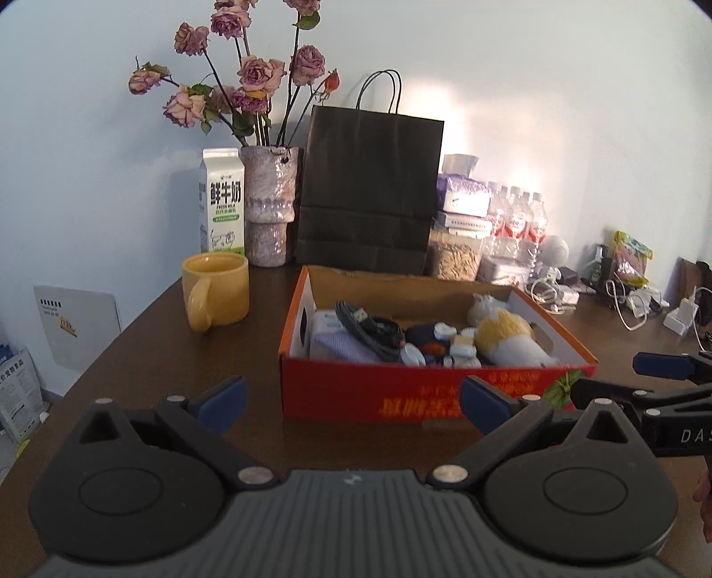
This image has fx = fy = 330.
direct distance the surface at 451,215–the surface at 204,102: 483 millimetres
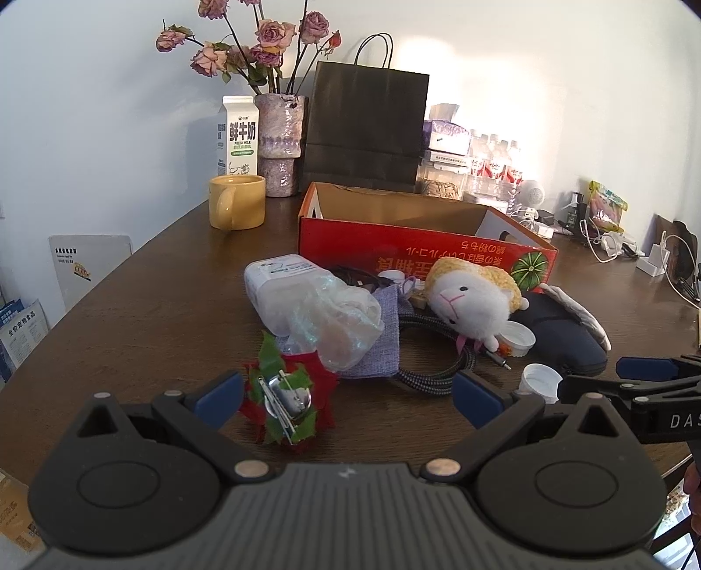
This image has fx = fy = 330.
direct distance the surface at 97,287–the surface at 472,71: 921 millimetres
